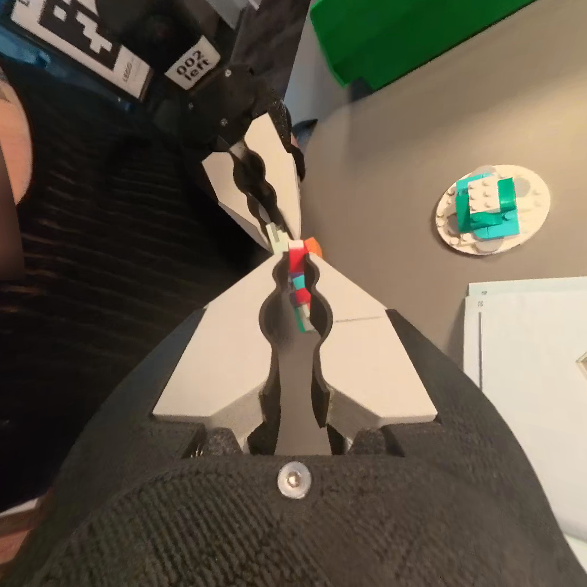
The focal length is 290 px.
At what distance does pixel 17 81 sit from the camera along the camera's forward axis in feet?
0.782

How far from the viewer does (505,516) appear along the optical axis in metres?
0.050

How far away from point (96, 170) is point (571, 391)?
0.360 m

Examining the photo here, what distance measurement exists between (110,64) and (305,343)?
944mm

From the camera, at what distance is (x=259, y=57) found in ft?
6.917

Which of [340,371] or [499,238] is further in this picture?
[499,238]

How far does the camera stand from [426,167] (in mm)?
229

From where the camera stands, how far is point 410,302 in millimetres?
216

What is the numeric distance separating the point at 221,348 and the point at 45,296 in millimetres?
196

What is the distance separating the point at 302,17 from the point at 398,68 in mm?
2248

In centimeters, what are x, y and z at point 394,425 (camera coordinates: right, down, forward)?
(2.2, 2.8, 6.4)

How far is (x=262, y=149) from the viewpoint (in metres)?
0.207

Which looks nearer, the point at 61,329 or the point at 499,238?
the point at 499,238

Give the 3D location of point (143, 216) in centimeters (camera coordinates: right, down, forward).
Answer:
(-13.4, -7.0, 25.8)

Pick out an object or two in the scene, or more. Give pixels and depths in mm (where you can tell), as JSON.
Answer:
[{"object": "red brick", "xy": [296, 252]}, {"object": "build", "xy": [299, 293]}, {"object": "round white plate", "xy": [534, 193], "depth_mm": 175}, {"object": "green bin", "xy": [456, 3], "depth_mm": 202}, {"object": "open instruction booklet", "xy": [549, 364], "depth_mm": 149}]

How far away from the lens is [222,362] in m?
0.079

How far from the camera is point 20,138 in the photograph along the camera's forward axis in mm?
222
